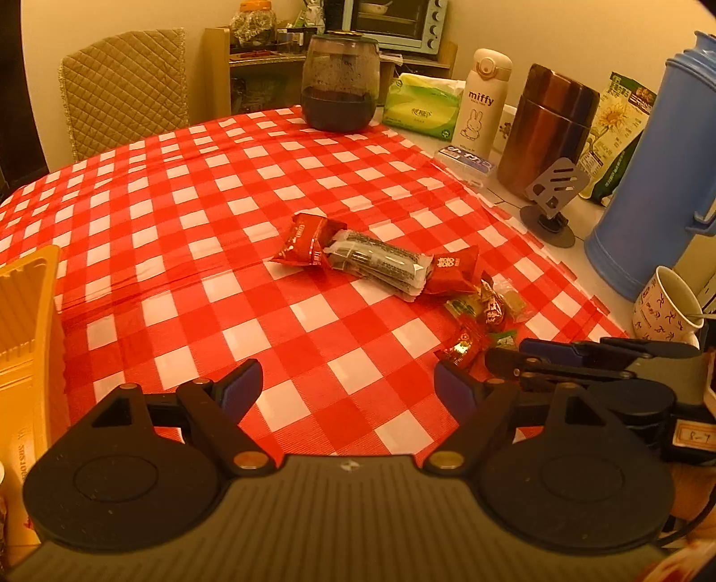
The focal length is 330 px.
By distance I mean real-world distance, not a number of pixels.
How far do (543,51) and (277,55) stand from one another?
0.853 m

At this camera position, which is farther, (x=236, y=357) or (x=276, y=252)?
(x=276, y=252)

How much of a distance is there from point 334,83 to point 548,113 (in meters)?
0.310

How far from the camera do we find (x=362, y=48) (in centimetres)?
41.0

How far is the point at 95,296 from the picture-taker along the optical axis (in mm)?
230

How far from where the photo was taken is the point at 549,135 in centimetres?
35.9

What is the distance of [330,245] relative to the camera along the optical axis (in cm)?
28.0

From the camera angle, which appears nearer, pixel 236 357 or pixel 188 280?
pixel 236 357

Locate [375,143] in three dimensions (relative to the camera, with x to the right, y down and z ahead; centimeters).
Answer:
(4.1, -21.1, 47.7)

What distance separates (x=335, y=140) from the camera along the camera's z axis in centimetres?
47.6

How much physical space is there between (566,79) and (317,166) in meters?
0.359

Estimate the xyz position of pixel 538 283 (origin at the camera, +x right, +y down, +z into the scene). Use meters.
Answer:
(0.194, 0.001, 0.302)

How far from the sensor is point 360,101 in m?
0.462

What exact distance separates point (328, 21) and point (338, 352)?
1.235 m

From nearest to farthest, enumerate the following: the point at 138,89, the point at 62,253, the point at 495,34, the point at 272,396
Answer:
the point at 272,396 < the point at 62,253 < the point at 138,89 < the point at 495,34

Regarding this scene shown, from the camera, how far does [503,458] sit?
0.056 m

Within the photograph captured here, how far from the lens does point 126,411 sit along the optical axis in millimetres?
78

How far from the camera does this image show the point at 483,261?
315 millimetres

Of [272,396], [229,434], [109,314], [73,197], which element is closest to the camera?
[229,434]

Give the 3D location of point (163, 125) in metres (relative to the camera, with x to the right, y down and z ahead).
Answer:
(-0.608, -0.517, 0.887)

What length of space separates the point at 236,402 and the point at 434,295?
202 mm

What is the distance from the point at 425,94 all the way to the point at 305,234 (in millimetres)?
419

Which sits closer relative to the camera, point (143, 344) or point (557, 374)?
point (557, 374)
